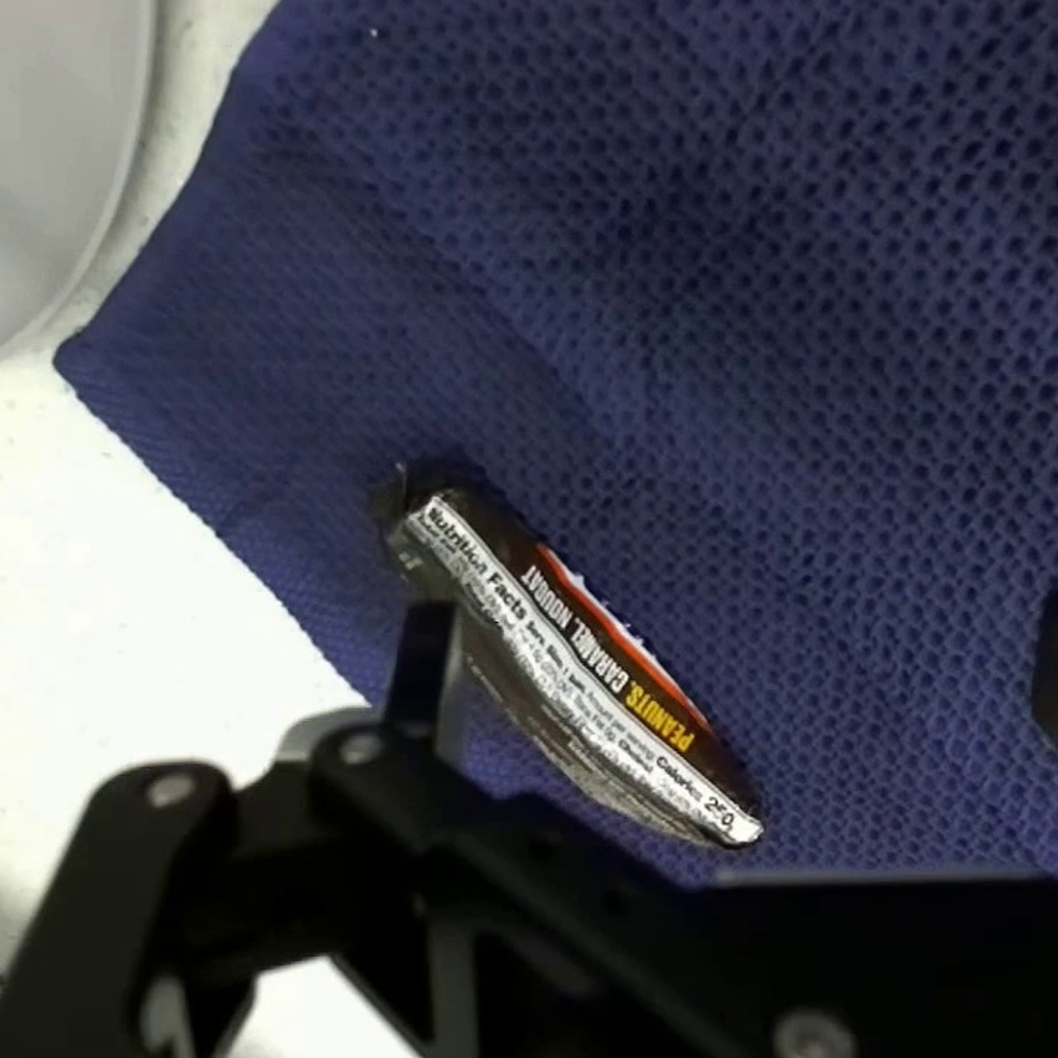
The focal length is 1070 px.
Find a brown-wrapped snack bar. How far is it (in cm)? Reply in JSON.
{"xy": [587, 692], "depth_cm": 25.1}
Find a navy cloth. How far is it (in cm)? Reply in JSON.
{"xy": [697, 254], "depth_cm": 21.2}
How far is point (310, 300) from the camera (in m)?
0.24
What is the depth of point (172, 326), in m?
0.26
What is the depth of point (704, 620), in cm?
25.8
